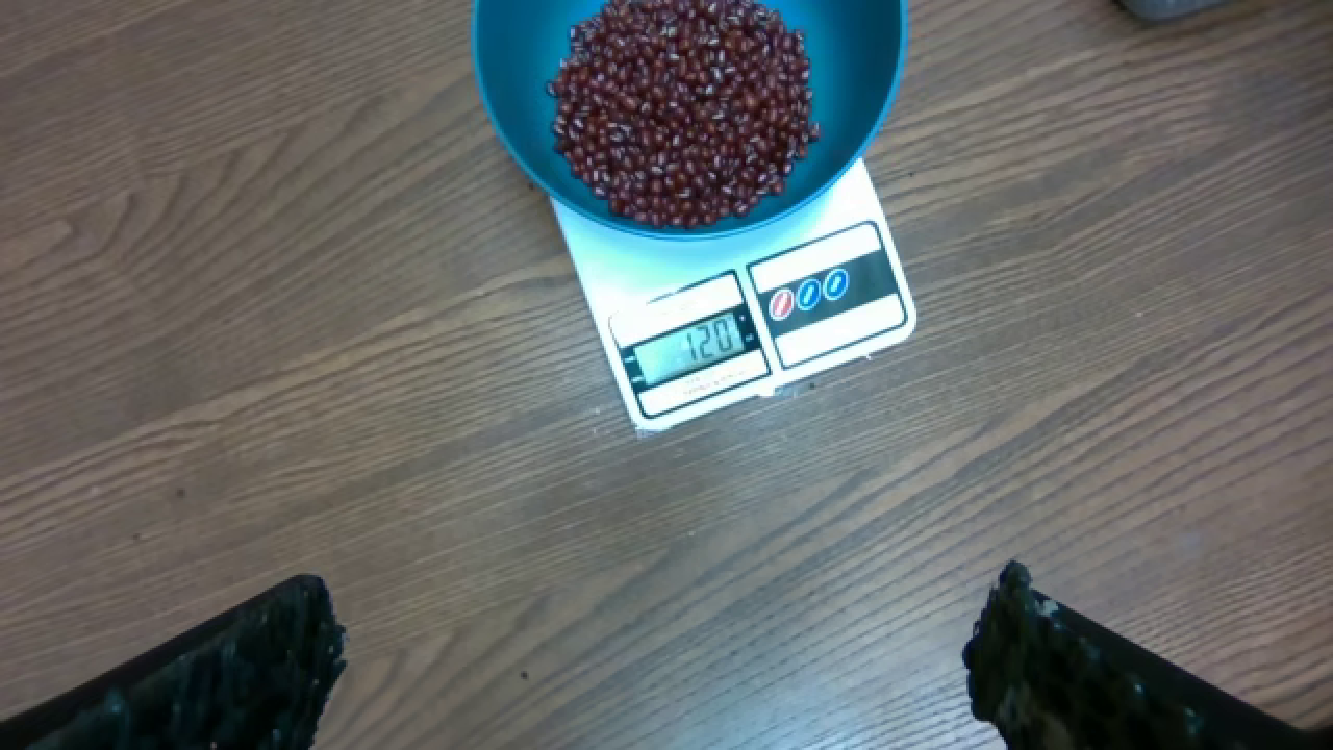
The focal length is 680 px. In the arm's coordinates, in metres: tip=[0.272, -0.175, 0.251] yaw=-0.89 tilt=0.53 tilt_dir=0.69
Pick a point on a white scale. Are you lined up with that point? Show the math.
White scale: pixel (605, 248)
Spot straight below the gripper: (671, 476)
Error right in the image ≈ -0.033 m
Error up in the image ≈ 0.113 m
Image right, in the arm's axes = (cos(yaw), sin(yaw)) = (cos(-0.89), sin(-0.89)) = (0.629, -0.777)
Image up, in the arm's axes = (-sin(yaw), cos(yaw)) = (0.777, 0.629)
Move = error right × image right + error up × image up = -0.033 × (0.629, -0.777) + 0.113 × (0.777, 0.629) = (0.067, 0.097) m
Target = tip + move = (0.272, -0.175) + (0.067, 0.097) = (0.339, -0.078) m
Length of the move = √(0.067² + 0.097²) = 0.118 m
Lined up (within 0.02 m)? 0.118 ≥ 0.02, so no
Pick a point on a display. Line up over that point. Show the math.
Display: pixel (692, 342)
Spot straight below the gripper: (671, 476)
Error right in the image ≈ 0.011 m
Error up in the image ≈ 0.067 m
Image right, in the arm's axes = (cos(yaw), sin(yaw)) = (cos(-0.89), sin(-0.89)) = (0.629, -0.777)
Image up, in the arm's axes = (-sin(yaw), cos(yaw)) = (0.777, 0.629)
Move = error right × image right + error up × image up = 0.011 × (0.629, -0.777) + 0.067 × (0.777, 0.629) = (0.059, 0.034) m
Target = tip + move = (0.272, -0.175) + (0.059, 0.034) = (0.331, -0.141) m
Length of the move = √(0.059² + 0.034²) = 0.068 m
Lined up before moving (within 0.02 m)? 0.068 ≥ 0.02, so no
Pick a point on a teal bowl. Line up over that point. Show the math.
Teal bowl: pixel (865, 61)
Spot straight below the gripper: (671, 476)
Error right in the image ≈ 0.082 m
Error up in the image ≈ 0.181 m
Image right, in the arm's axes = (cos(yaw), sin(yaw)) = (cos(-0.89), sin(-0.89)) = (0.629, -0.777)
Image up, in the arm's axes = (-sin(yaw), cos(yaw)) = (0.777, 0.629)
Move = error right × image right + error up × image up = 0.082 × (0.629, -0.777) + 0.181 × (0.777, 0.629) = (0.192, 0.050) m
Target = tip + move = (0.272, -0.175) + (0.192, 0.050) = (0.464, -0.125) m
Length of the move = √(0.192² + 0.050²) = 0.198 m
Lined up before moving (within 0.02 m)? 0.198 ≥ 0.02, so no
